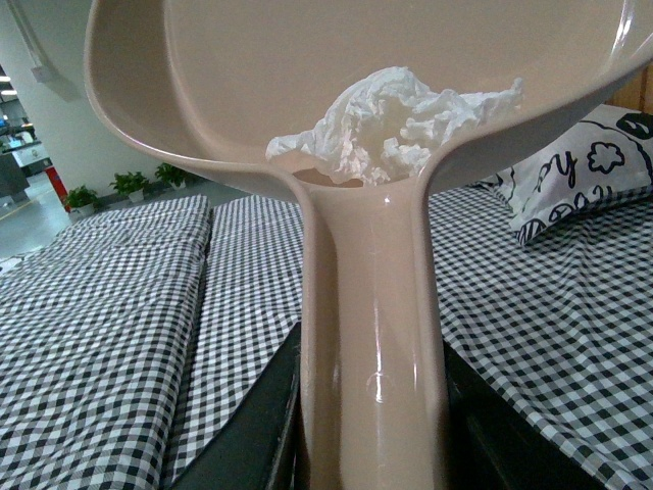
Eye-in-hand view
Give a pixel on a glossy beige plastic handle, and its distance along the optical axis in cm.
[372, 348], 9 cm
